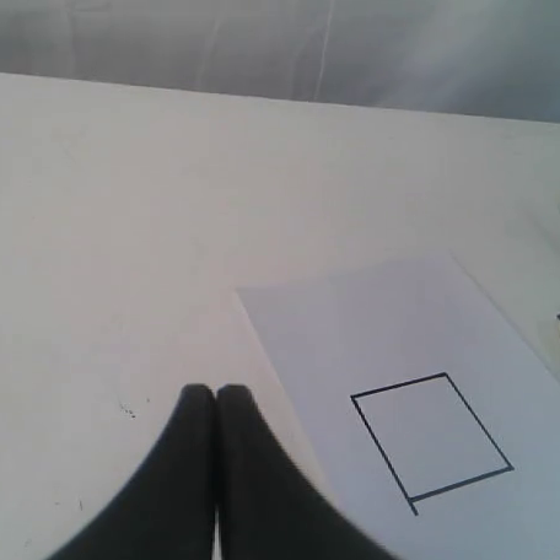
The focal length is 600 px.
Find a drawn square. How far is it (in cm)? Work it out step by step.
Pixel: (430, 435)
Edges: (404, 383), (461, 487)
Size in the image = sqrt((461 - 404)**2 + (487 - 383)**2) = 119 px
True size ~ 7.9 cm
Depth = focal length * true size / size in the image = 600 * 7.9 / 119 = 39.8 cm
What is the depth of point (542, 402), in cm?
45.0
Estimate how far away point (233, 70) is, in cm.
78.8
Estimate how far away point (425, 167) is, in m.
0.66
